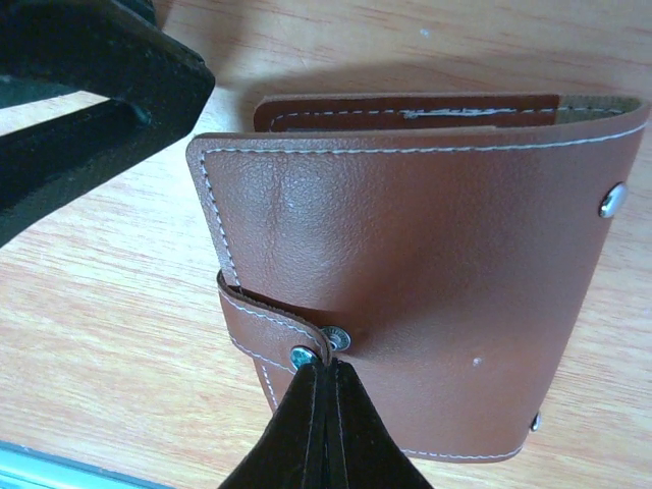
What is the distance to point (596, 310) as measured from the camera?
98 millimetres

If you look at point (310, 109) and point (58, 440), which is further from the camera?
point (58, 440)

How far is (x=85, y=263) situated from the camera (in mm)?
125

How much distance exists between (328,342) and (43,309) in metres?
0.12

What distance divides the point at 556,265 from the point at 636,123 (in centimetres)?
2.7

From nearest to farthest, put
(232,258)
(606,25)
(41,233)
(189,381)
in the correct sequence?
1. (606,25)
2. (232,258)
3. (41,233)
4. (189,381)

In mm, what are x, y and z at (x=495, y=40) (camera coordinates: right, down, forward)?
(30, -35, 69)

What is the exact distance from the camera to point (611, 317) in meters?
0.10

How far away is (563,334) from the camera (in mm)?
89

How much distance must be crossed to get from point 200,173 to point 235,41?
0.03 metres

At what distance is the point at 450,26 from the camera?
69 millimetres

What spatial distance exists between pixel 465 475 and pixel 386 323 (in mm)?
107

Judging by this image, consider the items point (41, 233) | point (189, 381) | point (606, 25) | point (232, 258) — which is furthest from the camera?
point (189, 381)

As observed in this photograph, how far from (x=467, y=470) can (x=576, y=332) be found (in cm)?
8.2

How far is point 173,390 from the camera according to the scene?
6.36 inches

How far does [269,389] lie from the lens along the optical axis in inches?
4.55

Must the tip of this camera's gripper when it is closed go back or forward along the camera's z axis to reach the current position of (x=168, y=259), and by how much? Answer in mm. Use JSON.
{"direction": "forward", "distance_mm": 21}

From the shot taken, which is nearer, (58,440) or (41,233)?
(41,233)

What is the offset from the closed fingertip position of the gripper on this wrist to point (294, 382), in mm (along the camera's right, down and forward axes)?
(-6, -5, -15)

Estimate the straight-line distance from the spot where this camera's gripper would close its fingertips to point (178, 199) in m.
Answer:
0.06

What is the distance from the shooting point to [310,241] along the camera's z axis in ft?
0.27

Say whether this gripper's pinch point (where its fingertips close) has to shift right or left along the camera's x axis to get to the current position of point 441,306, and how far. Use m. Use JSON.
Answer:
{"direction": "right", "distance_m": 0.025}

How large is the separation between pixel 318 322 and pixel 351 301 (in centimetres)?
1.1

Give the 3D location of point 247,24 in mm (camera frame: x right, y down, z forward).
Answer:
(-14, -41, 75)

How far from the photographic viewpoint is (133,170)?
0.10m

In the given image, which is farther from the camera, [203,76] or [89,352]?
[89,352]

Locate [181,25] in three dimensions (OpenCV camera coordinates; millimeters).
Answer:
(-28, -42, 78)
